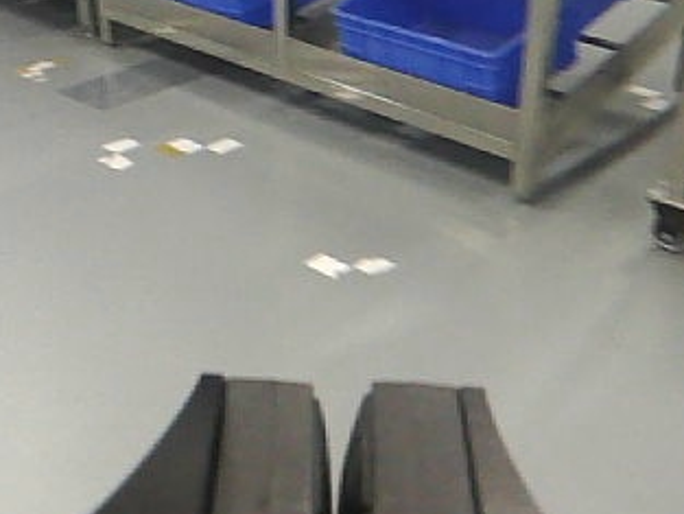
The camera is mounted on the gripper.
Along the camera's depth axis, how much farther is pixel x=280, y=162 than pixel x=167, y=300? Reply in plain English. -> Roughly 0.42 m farther from the camera.
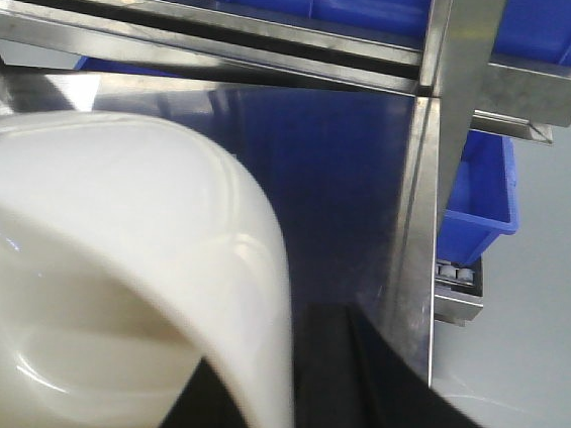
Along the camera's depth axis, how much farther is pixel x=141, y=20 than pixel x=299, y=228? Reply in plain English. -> Roughly 0.16 m farther from the camera.
